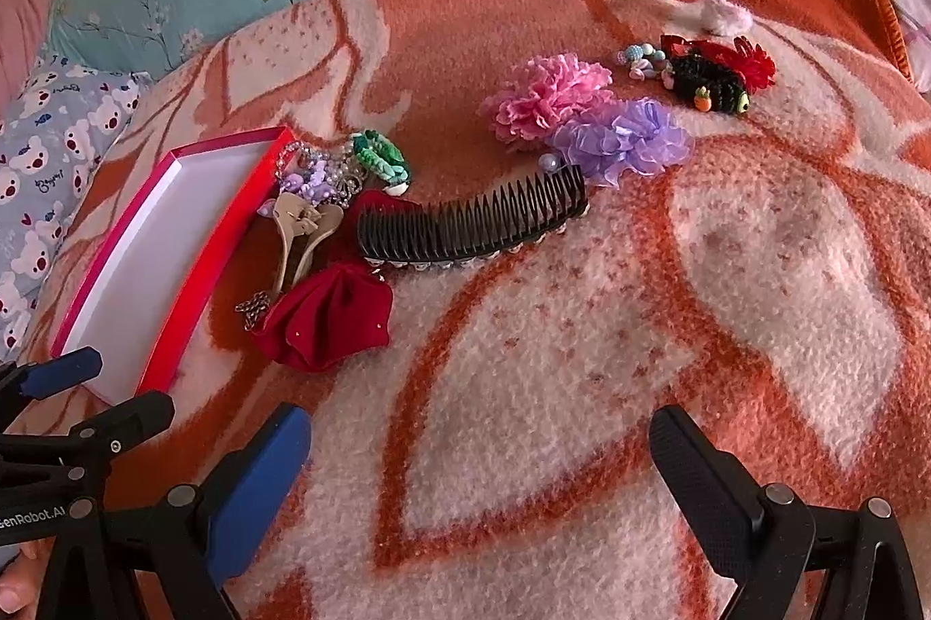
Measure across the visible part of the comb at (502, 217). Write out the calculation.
Real size ≈ 12.5 cm
Opposite edges: (361, 249), (587, 199)
Apparent size = √((587 − 361)² + (249 − 199)²) = 231 px
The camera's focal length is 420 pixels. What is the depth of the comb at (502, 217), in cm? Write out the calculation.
Distance from the camera = focal length × real size / apparent size = 420 × 12.5 / 231 = 22.7 cm
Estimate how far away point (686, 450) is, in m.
0.083
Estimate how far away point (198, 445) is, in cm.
21.7
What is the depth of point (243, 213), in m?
0.307
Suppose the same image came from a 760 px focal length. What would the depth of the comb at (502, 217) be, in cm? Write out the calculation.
Distance from the camera = focal length × real size / apparent size = 760 × 12.5 / 231 = 41.1 cm
